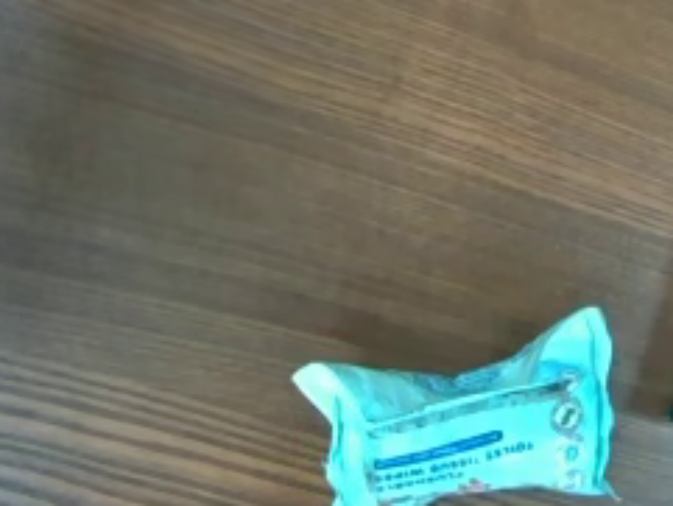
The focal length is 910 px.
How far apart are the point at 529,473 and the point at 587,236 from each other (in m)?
0.104

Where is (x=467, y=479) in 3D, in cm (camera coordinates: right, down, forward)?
(4.9, 8.5, 33.3)

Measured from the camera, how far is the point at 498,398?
0.329 metres

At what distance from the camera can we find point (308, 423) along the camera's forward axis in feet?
1.194

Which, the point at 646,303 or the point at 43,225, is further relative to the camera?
the point at 646,303

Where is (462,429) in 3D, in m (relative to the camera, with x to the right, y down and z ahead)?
(0.046, 0.064, 0.326)

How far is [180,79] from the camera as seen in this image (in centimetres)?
34.8

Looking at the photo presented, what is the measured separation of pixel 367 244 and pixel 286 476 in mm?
98

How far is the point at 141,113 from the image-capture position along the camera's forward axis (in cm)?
34.7

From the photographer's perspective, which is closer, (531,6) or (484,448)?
(484,448)

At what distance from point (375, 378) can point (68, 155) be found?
0.137 m

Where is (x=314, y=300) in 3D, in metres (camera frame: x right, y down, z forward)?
(-0.007, 0.019, 0.361)

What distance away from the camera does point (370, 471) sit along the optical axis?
0.329m

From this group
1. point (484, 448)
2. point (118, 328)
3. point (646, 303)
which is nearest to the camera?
point (484, 448)

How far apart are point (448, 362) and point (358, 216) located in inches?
2.76

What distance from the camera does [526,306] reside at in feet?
1.222

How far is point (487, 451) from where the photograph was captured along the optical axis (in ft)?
1.081

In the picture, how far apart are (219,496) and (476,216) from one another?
0.150 m

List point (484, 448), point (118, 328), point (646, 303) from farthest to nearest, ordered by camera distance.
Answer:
point (646, 303) → point (118, 328) → point (484, 448)

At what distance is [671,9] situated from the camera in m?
0.372

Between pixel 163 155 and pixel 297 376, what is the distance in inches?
3.76

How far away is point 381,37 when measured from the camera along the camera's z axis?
0.357 m

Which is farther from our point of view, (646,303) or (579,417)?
(646,303)
